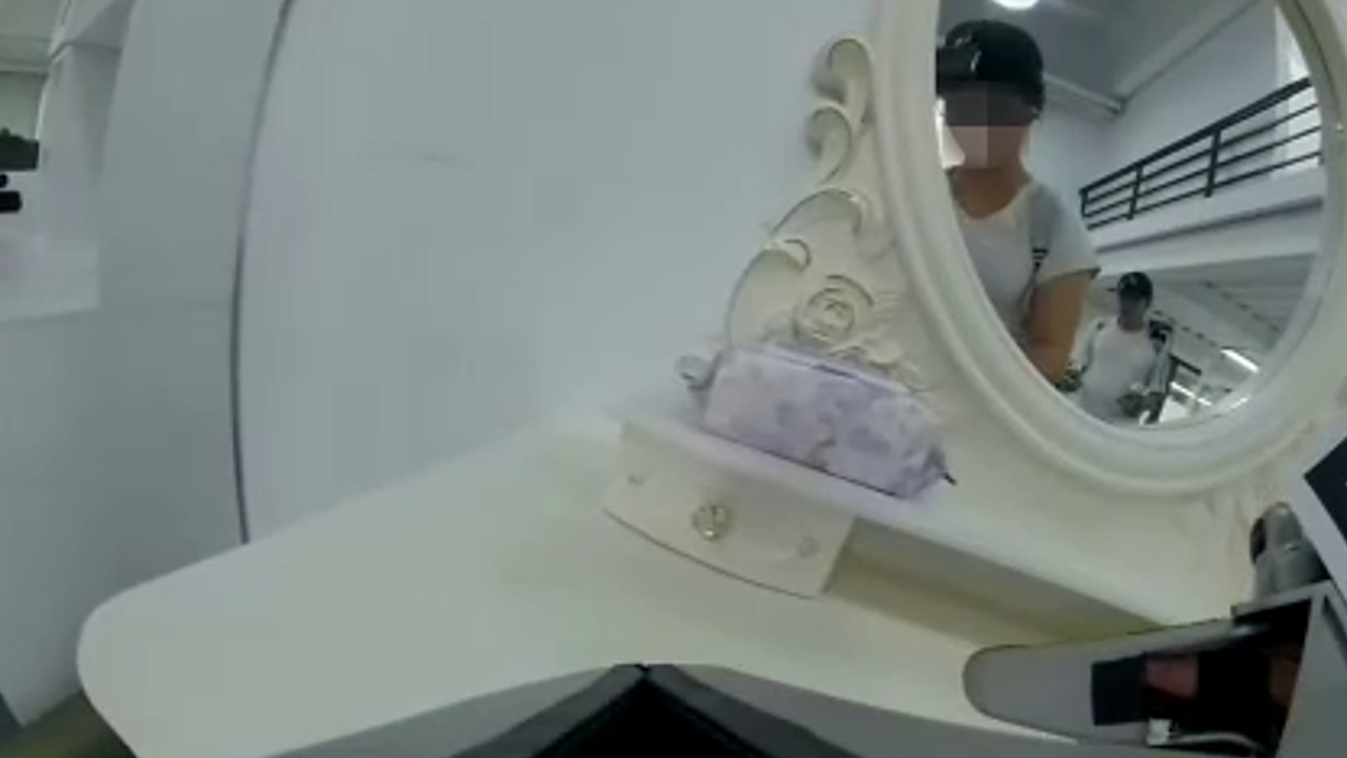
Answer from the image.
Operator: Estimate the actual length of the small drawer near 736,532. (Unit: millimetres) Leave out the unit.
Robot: 161
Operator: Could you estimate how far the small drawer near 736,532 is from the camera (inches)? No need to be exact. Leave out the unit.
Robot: 13
